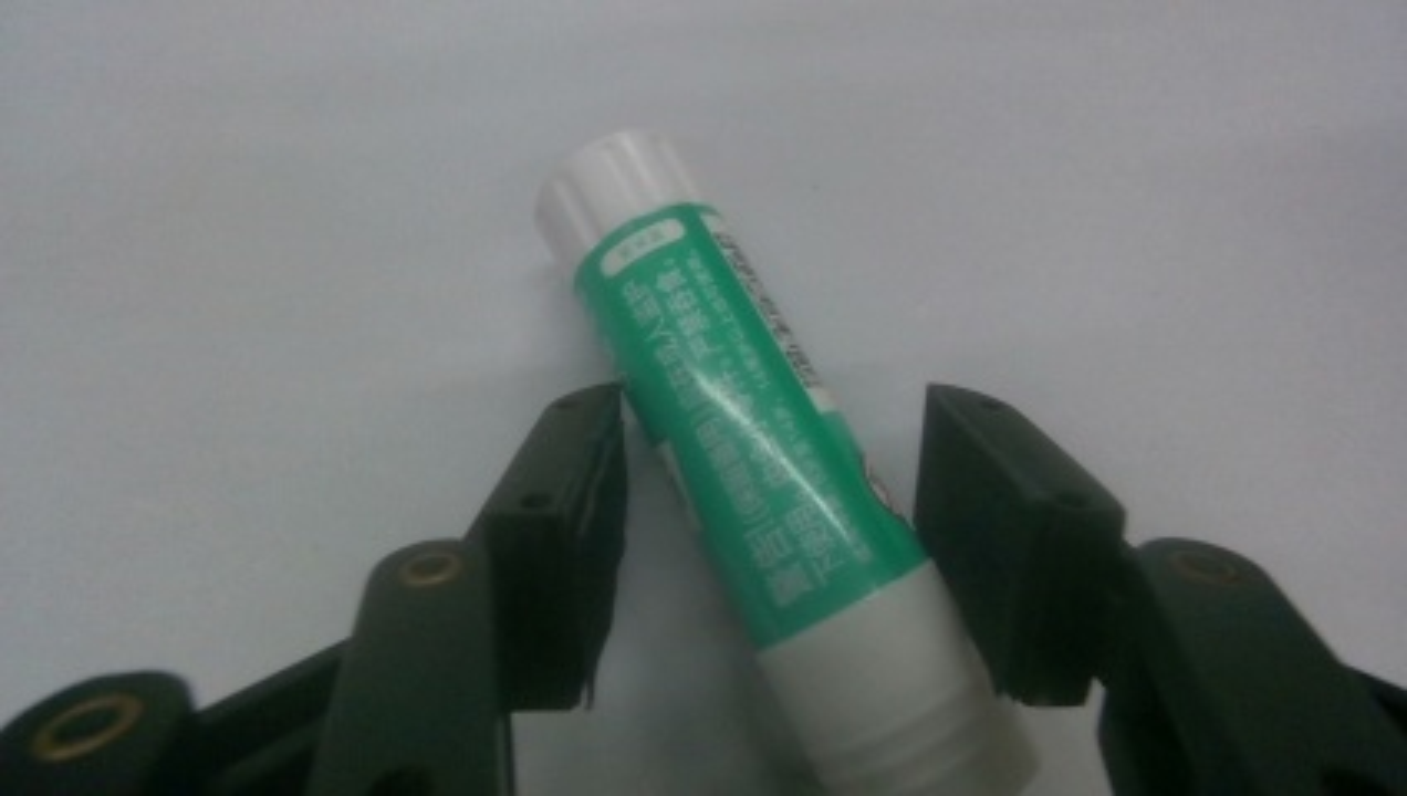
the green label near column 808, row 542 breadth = 2.1 cm.
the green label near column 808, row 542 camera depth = 8.4 cm.
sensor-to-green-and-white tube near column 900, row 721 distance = 7.9 cm.
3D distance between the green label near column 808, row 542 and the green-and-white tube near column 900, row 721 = 2.2 cm.
